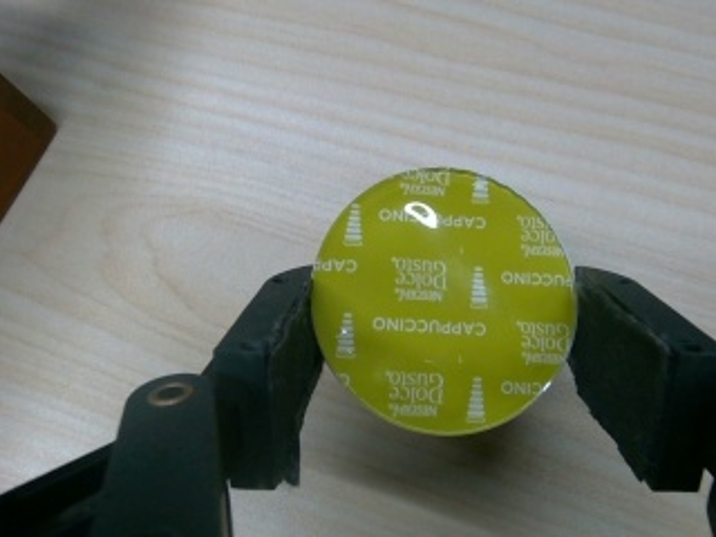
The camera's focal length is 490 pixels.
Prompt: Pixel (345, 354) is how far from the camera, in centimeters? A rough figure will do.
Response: 9 cm

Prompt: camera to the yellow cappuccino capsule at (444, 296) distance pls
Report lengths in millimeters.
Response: 83 mm

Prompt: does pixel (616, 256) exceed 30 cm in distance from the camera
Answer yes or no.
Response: No

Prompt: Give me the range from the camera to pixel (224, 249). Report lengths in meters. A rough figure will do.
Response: 0.14 m

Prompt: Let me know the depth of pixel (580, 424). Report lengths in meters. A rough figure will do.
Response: 0.12 m

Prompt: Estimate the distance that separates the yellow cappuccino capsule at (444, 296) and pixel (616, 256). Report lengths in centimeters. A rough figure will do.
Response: 8 cm

